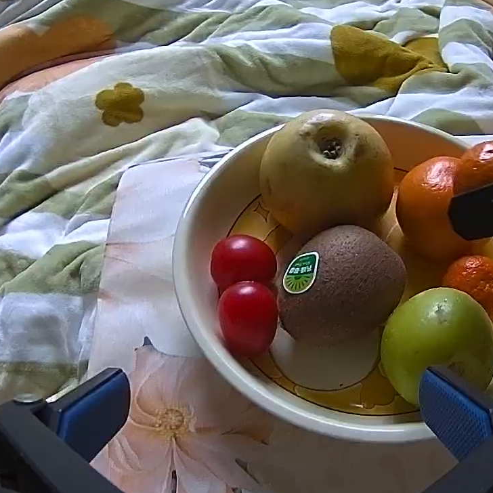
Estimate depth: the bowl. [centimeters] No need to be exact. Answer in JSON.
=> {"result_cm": 26}
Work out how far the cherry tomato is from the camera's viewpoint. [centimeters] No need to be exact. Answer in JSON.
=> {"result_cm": 22}
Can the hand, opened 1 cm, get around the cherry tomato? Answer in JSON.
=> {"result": false}
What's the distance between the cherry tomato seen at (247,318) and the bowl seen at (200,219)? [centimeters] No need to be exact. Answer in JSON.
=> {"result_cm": 6}
